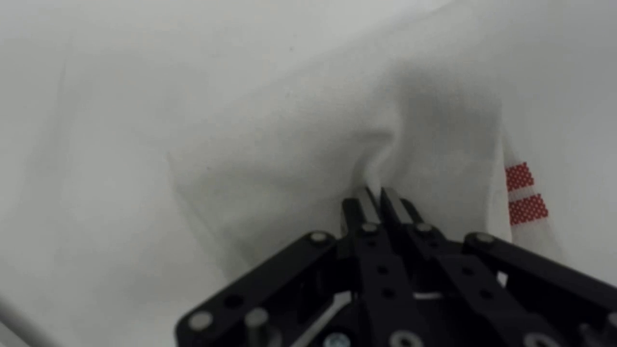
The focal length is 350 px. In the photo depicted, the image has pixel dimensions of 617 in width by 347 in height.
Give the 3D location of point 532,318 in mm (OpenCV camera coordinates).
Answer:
(50, 32, 79)

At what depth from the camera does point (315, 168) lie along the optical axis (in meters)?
0.17

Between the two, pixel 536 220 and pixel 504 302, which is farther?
pixel 536 220

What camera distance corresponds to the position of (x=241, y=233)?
0.18 metres

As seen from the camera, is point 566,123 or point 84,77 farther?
point 84,77

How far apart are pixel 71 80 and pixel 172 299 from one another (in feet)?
0.45

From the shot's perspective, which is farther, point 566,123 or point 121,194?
point 121,194

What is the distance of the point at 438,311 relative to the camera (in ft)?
0.30

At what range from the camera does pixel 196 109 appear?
189 mm

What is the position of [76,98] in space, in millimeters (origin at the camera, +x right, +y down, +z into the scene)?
(-131, -43, 200)

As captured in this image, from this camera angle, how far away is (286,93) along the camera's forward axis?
17.4cm

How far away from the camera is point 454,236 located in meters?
0.17

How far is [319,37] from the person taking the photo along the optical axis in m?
0.18

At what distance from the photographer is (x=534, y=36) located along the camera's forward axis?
0.16 meters

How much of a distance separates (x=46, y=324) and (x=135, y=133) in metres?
0.13

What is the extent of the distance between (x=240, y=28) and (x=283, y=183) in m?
0.08

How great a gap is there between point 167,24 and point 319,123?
0.10 meters

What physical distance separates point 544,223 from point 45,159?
0.27 meters

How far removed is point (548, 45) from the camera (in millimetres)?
159

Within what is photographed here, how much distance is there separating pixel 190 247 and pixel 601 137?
0.681ft

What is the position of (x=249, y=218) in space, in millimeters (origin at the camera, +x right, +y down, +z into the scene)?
(-31, 23, 183)

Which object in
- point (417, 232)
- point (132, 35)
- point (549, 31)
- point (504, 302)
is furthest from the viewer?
point (132, 35)

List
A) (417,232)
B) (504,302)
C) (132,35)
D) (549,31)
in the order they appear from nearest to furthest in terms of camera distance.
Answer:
(504,302) → (417,232) → (549,31) → (132,35)
